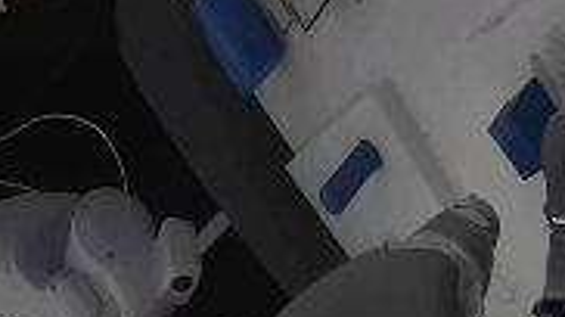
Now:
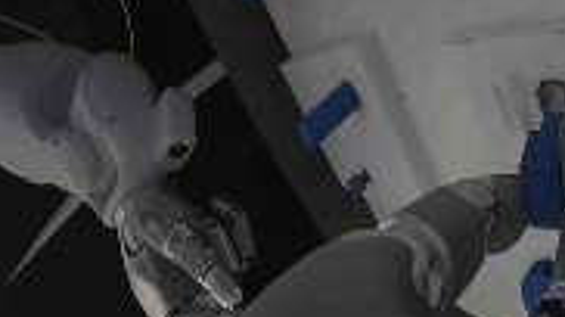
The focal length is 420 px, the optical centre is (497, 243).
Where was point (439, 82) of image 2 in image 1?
[466, 98]
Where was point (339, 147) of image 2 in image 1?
[359, 226]
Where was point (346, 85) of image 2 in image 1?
[363, 144]
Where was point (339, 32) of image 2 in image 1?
[349, 96]
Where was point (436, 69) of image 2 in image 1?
[461, 85]
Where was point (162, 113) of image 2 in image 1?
[163, 245]
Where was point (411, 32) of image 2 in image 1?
[430, 55]
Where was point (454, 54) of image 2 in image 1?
[485, 44]
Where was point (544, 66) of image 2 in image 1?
out of view
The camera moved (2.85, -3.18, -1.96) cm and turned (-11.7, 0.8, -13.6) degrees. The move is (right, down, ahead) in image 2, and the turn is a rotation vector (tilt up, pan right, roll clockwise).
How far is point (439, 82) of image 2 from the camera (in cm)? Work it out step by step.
Same point in image 1: (466, 98)
Lens distortion: too large to triangulate
Depth by eye ~ 19.5 cm
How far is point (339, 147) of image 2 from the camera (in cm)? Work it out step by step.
Same point in image 1: (359, 226)
Lens distortion: too large to triangulate
Depth by eye ~ 30.8 cm
